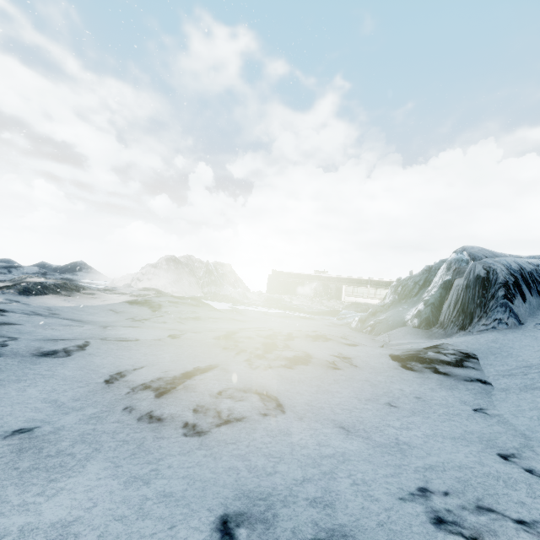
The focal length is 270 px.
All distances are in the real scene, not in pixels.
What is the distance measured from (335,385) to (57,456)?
3.46 meters

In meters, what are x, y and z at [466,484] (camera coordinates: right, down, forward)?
(1.53, 1.68, 2.11)

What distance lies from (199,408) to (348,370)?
301cm

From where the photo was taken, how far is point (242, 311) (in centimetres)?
1748

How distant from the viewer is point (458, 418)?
11.1ft

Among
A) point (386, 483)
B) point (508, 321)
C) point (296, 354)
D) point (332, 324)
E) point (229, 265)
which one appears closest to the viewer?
point (386, 483)

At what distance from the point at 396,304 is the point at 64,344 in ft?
44.0

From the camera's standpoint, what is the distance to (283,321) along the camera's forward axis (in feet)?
47.1

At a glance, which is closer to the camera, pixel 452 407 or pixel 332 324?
pixel 452 407

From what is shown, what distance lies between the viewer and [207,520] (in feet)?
5.27

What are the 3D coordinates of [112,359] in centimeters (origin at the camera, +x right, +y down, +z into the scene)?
(-270, 153, 464)

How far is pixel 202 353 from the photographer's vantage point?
17.6 feet

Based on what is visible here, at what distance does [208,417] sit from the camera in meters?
2.79

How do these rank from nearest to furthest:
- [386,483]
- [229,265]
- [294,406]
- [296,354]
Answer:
[386,483], [294,406], [296,354], [229,265]

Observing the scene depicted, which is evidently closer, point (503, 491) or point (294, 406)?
point (503, 491)

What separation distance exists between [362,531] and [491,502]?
1097mm

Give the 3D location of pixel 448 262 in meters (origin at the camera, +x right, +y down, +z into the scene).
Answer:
(7.93, -0.32, 11.99)

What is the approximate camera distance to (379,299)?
44.4 metres

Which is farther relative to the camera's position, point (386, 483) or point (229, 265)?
point (229, 265)

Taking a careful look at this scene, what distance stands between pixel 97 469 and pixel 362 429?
2473mm

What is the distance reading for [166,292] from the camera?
3042 centimetres

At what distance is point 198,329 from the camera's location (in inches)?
336

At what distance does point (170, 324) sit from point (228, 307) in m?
16.5
